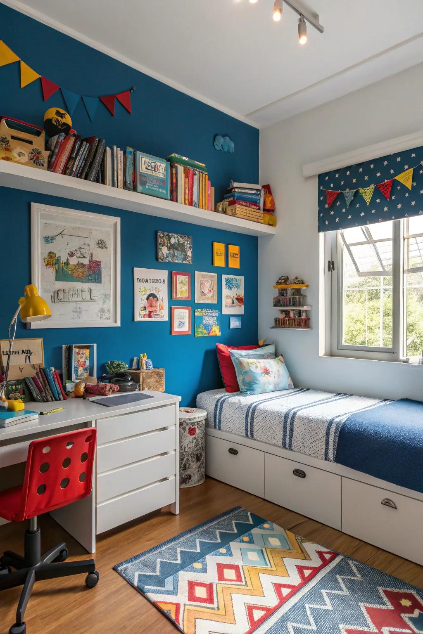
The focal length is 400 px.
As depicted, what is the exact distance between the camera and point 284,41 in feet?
8.48

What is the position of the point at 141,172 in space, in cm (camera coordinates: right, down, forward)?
(-46, -96, 267)

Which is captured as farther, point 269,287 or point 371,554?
point 269,287

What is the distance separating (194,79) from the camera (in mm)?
3049

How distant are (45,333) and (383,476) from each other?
2.07 metres

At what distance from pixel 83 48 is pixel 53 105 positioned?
18.8 inches

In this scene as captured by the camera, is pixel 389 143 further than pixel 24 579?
Yes

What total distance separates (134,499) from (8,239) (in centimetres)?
165

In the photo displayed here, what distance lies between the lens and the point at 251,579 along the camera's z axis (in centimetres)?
190

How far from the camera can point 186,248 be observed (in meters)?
3.22

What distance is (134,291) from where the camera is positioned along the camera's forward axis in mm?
2904

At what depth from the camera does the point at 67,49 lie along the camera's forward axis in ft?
8.34

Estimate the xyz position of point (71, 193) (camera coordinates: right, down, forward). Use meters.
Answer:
(-0.85, -0.74, 2.44)

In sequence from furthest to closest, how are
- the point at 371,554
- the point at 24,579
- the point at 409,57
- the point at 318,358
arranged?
the point at 318,358 → the point at 409,57 → the point at 371,554 → the point at 24,579

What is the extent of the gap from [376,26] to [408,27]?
20cm

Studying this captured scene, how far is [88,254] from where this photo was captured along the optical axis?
105 inches

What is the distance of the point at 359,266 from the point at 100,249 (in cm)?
201

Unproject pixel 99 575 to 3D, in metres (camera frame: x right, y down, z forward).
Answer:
(-0.53, 1.23, 1.92)

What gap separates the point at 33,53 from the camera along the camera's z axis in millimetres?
2395

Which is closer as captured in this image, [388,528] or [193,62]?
[388,528]

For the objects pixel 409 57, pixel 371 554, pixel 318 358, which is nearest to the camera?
pixel 371 554

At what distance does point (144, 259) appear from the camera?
117 inches

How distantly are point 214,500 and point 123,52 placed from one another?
310cm
